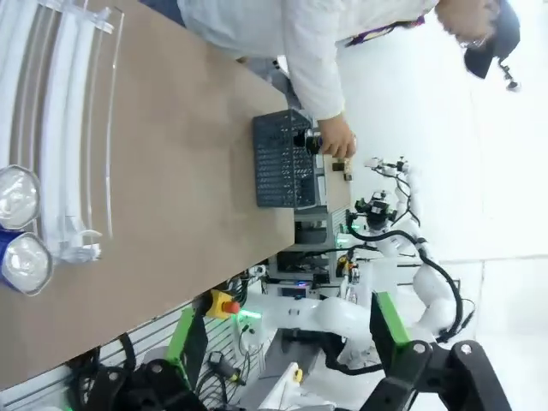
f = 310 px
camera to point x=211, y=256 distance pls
About 704 mm
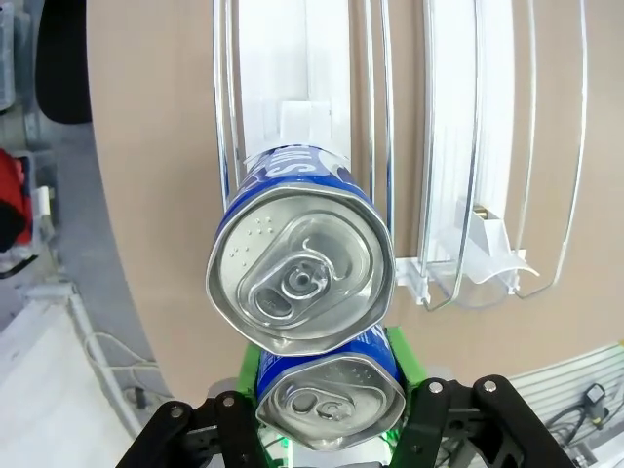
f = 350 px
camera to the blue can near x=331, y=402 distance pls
About 108 mm
